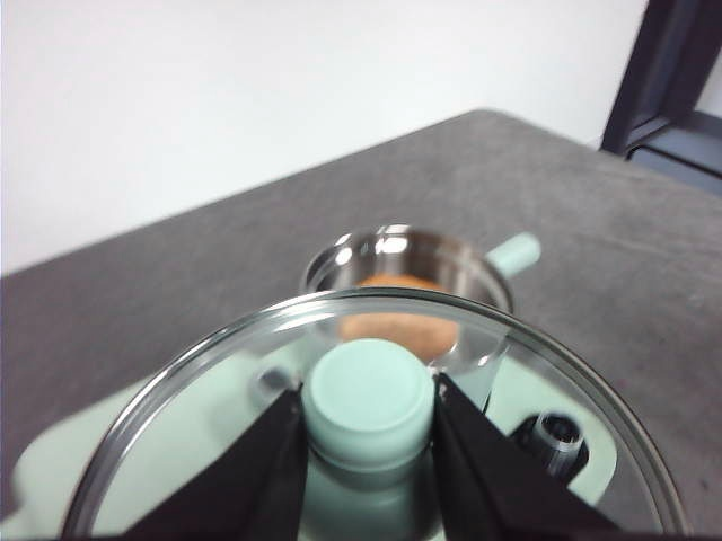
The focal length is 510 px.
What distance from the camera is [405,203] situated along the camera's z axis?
0.74 meters

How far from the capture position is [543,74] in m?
1.13

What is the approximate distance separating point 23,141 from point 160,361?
269 millimetres

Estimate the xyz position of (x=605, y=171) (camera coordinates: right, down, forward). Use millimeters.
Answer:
(389, -164, 848)

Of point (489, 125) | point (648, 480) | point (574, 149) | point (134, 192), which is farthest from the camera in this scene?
point (489, 125)

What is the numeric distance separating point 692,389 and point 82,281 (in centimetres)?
64.2

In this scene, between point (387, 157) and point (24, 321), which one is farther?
point (387, 157)

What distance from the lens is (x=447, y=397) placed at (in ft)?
0.35

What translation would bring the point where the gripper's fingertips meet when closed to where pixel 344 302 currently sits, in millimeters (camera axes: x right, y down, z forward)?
(-10, -18, 69)

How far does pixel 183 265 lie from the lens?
60.1 centimetres

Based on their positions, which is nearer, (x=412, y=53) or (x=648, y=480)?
(x=648, y=480)

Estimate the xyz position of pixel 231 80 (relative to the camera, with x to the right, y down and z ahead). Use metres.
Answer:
(-0.172, -0.239, 0.644)

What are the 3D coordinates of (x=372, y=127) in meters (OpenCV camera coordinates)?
(0.006, -0.240, 0.856)

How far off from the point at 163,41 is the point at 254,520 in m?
0.61

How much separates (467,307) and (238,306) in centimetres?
41.0

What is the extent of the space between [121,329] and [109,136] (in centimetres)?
22.3

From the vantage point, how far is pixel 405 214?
28.21 inches

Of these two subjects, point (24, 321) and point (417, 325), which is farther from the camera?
point (24, 321)

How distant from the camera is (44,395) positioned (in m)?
0.45

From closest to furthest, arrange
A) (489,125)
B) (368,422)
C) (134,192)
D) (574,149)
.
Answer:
(368,422) < (134,192) < (574,149) < (489,125)

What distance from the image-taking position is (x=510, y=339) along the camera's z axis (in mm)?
179

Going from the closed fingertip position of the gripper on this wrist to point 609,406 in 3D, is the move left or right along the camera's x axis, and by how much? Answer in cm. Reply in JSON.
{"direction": "right", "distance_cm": 7.0}

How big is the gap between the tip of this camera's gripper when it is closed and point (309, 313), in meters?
0.07

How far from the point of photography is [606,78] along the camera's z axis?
1346 mm

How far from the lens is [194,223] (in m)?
0.67

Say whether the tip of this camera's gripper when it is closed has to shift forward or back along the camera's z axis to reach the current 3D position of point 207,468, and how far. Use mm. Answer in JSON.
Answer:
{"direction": "back", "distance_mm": 40}

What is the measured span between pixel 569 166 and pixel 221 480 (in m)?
0.88
